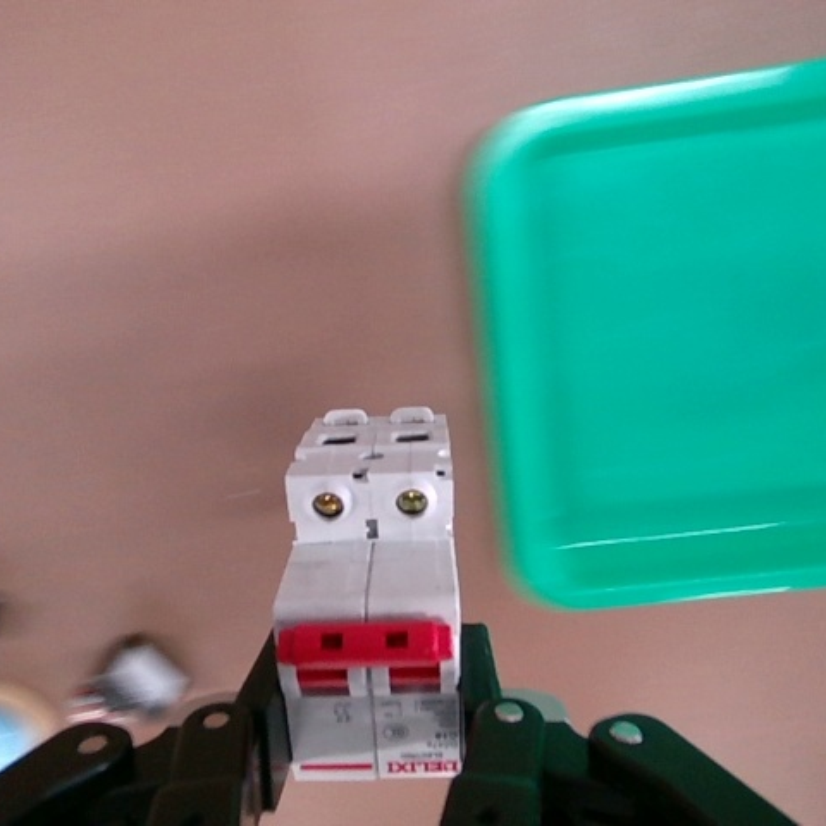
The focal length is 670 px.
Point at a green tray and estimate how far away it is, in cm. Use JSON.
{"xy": [728, 343], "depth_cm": 34.1}
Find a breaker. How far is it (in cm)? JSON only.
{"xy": [372, 585], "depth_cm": 13.4}
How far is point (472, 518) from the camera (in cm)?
38.3
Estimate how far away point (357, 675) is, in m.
0.13
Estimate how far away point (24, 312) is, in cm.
34.4
